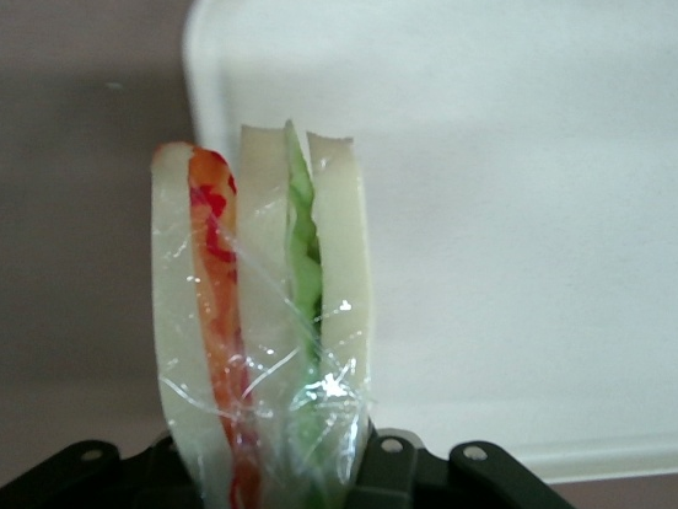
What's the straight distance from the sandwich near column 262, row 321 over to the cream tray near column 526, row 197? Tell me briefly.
approx 15.6 cm

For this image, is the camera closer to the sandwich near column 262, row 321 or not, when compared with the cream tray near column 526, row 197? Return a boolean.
True

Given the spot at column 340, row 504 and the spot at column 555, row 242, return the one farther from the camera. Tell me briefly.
Looks like the spot at column 555, row 242.

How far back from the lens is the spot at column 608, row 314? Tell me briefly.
Roughly 24.3 cm.

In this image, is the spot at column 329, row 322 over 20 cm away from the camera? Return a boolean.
False

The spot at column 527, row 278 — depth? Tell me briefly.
About 23.2 cm.

